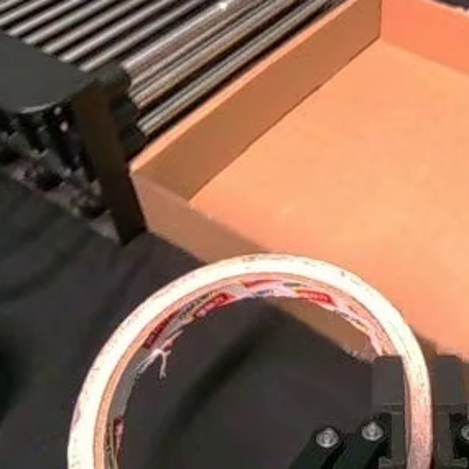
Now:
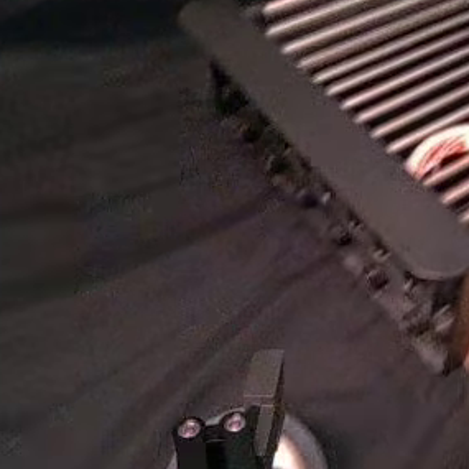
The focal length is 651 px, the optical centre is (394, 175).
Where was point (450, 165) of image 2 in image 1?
hidden
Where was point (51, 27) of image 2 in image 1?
out of view
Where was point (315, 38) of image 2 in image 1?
out of view
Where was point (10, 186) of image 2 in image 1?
out of view
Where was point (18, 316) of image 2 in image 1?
out of view
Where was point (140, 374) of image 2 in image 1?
out of view
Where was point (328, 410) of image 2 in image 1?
[2, 308]
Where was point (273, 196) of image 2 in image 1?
out of view
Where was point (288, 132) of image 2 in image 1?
out of view
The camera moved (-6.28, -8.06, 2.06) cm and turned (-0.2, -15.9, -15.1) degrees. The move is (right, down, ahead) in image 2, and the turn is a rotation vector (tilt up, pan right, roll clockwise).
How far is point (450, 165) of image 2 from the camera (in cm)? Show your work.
Same point in image 1: hidden, so can't triangulate
Depth by eye ≈ 37.2 cm
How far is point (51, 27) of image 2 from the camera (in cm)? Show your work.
Same point in image 1: out of view, so can't triangulate
Depth by eye ≈ 47.8 cm
